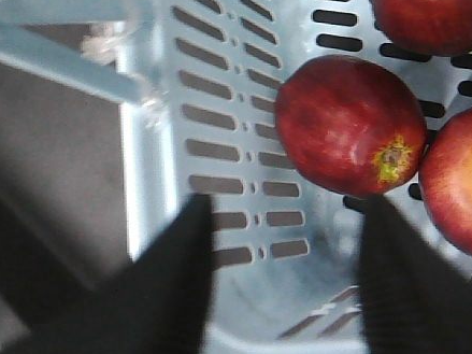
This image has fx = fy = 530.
depth of the red apple at pixel column 351, row 127 - 26.3 centimetres
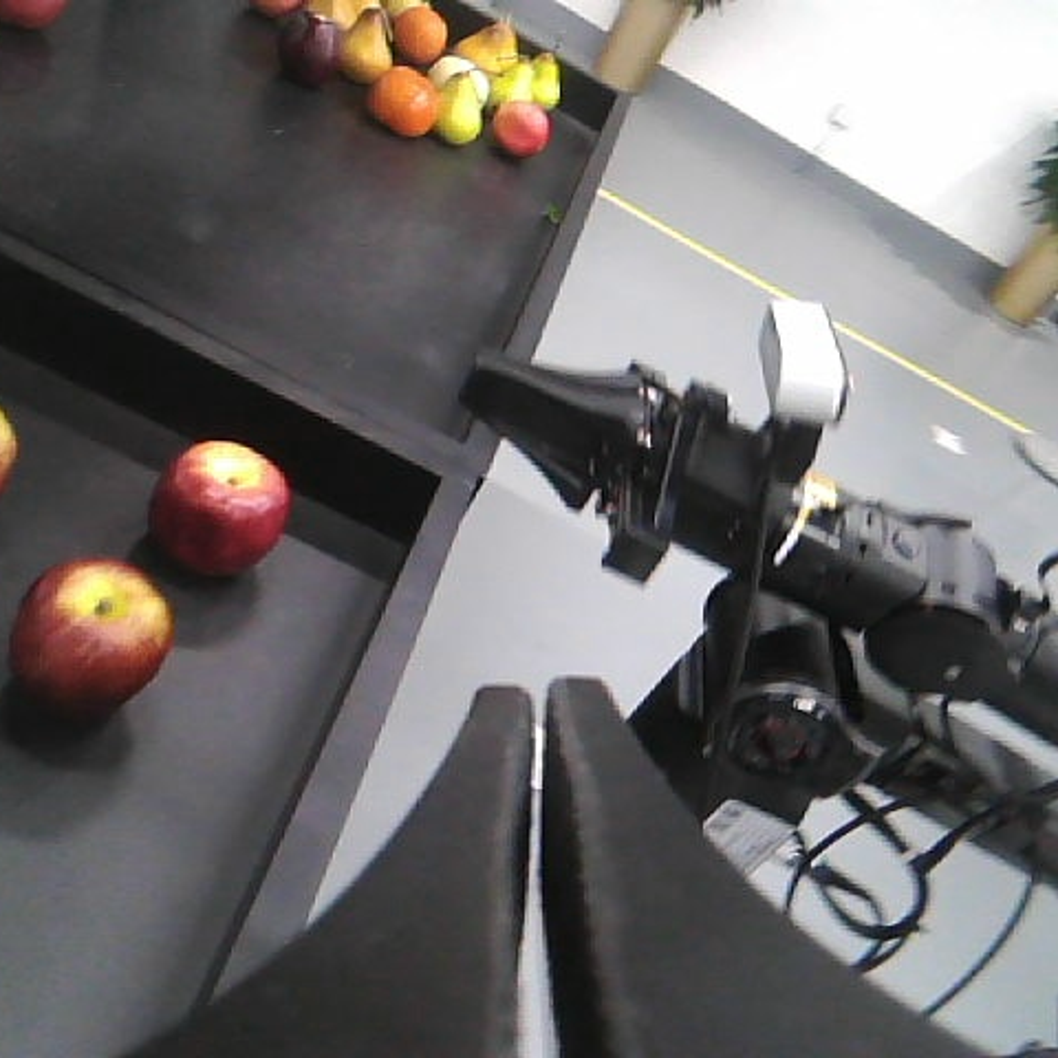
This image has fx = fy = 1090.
depth of the orange at pixel column 402, row 98 - 143.4 centimetres
